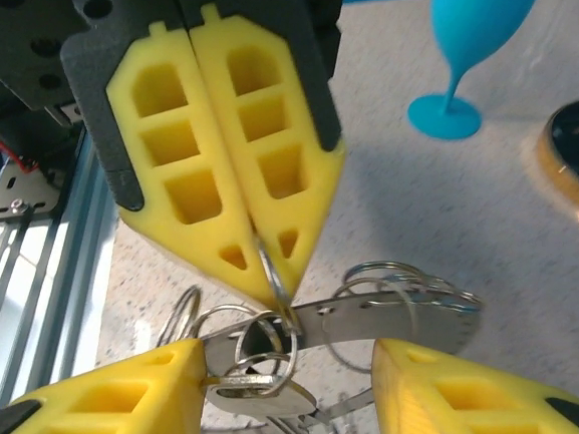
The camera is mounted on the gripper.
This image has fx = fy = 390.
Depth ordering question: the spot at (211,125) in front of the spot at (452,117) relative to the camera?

Yes.

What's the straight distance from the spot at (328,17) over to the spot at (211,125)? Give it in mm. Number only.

68

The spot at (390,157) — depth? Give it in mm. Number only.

386

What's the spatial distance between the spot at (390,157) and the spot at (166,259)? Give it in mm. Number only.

231

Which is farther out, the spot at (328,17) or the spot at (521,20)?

spot at (521,20)

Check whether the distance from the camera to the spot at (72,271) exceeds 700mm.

No.

